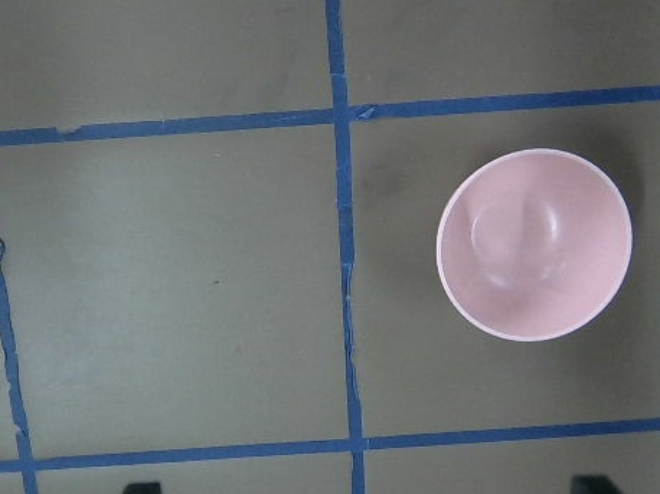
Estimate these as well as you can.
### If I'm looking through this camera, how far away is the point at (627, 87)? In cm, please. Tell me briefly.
Somewhere near 44.7 cm.

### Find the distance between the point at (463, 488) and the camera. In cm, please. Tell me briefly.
49.8 cm or so.

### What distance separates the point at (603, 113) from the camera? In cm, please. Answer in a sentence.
Its depth is about 45.0 cm.

